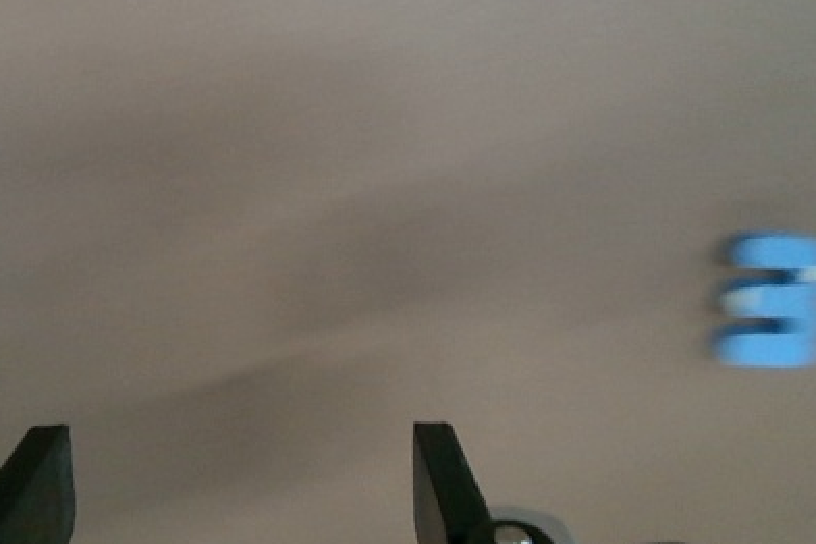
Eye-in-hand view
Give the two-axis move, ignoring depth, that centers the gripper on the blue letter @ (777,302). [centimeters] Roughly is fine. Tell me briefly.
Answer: I'd say 14 cm right and 2 cm up.
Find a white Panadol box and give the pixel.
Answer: This image doesn't seem to have a white Panadol box in it.
